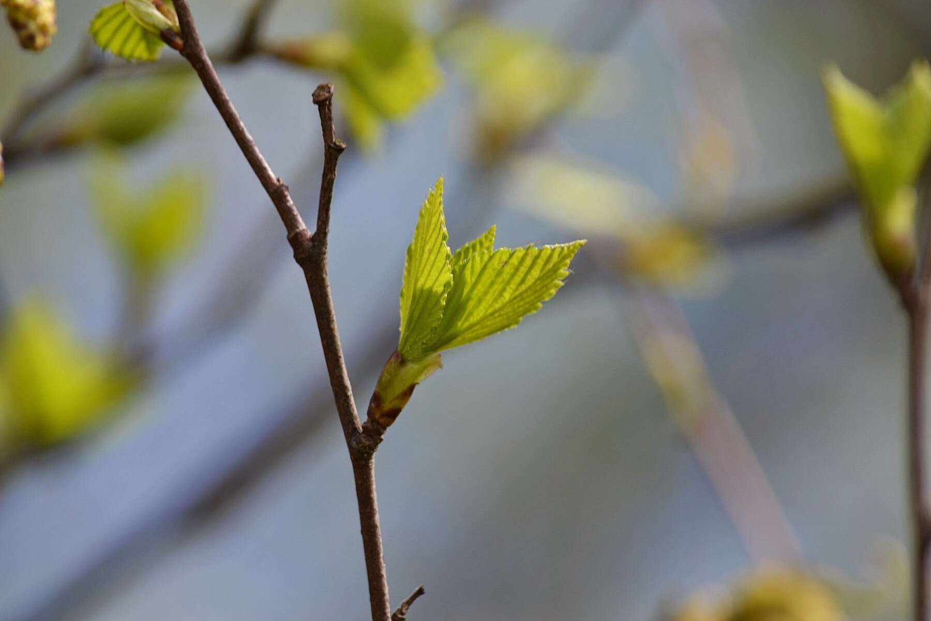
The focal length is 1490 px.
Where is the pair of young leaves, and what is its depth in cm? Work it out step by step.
Position in the image: (460, 299)
Edges: (369, 405), (583, 241)
Span in pixels = √((583 - 369)² + (405 - 241)²) = 270 px
Real span ≈ 3.0 cm
Depth = focal length × real span / span in pixels = 1490 × 3.0 / 270 = 16.6 cm
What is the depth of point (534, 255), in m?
0.164
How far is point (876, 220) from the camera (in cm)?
19.8
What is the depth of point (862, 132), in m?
0.196
